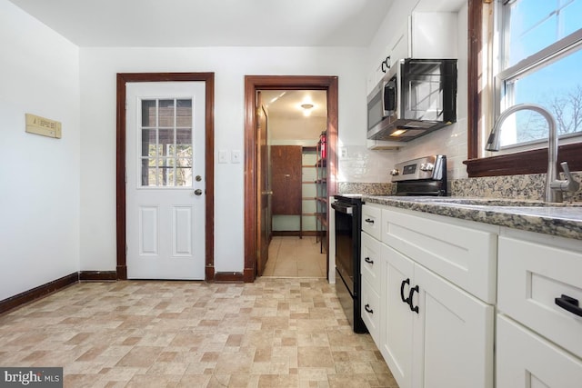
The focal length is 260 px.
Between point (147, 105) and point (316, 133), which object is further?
point (316, 133)

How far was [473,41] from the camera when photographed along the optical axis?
1.42 metres

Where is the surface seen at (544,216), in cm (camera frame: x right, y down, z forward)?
(44, 4, 45)

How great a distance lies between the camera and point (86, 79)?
2574 millimetres

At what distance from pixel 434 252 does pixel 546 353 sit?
38cm

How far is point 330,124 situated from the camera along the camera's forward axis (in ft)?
8.36

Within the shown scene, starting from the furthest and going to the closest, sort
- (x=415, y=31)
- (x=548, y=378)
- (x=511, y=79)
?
(x=415, y=31), (x=511, y=79), (x=548, y=378)

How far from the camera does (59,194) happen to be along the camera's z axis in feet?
7.75

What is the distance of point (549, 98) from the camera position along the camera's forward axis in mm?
1092

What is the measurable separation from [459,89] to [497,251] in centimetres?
134

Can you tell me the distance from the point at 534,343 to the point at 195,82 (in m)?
2.86

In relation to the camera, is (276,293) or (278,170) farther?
(278,170)

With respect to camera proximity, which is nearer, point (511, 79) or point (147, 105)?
point (511, 79)

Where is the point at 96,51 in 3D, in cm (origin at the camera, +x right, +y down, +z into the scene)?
(-194, -143, 258)

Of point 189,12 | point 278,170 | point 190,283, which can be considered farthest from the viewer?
point 278,170

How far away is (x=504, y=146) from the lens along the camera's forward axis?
1.29m

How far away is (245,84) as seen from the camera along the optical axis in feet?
8.32

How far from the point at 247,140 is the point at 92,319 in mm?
1853

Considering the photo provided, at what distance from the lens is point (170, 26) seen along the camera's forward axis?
2248 mm

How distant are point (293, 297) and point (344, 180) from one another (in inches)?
47.0

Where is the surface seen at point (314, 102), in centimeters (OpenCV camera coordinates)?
(37, -145, 407)

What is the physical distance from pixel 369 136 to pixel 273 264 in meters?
1.84

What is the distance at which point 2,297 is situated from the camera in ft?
6.19
